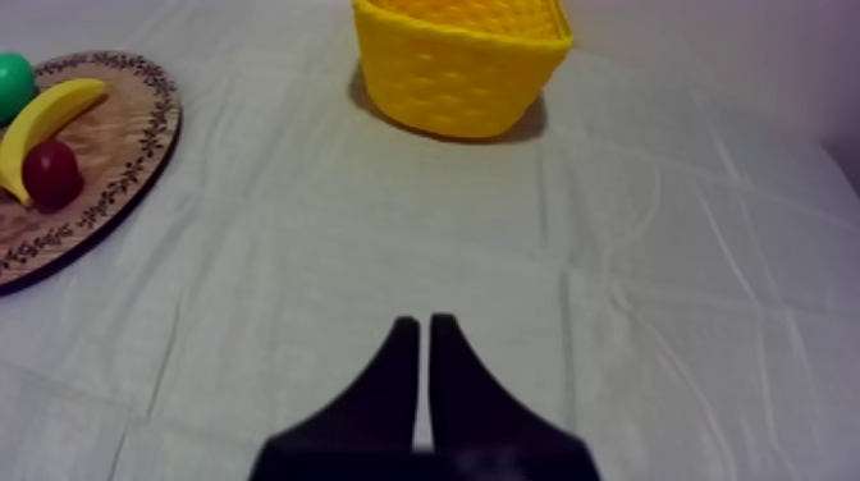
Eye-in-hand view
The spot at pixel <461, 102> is 4 cm above the table.
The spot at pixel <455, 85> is 6 cm above the table.
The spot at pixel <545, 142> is 0 cm above the table.
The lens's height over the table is 26 cm.
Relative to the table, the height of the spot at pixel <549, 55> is 10 cm.
